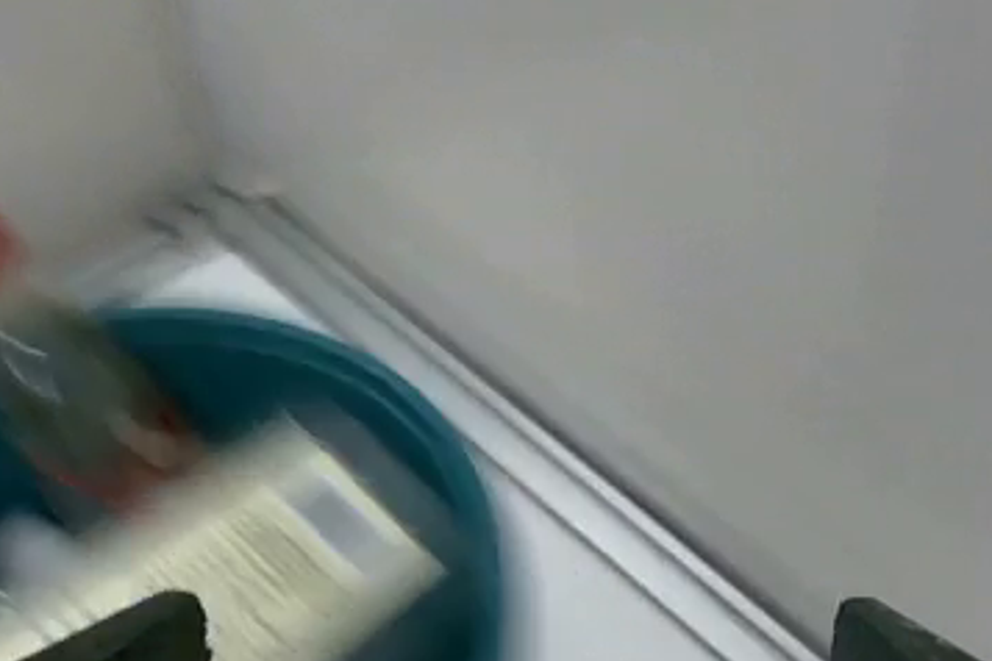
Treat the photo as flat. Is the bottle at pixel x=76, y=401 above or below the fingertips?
The bottle at pixel x=76, y=401 appears above the fingertips in the photo.

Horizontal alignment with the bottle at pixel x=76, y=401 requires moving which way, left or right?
For the bottle at pixel x=76, y=401, it's left.

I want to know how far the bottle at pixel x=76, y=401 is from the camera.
339 mm or so.

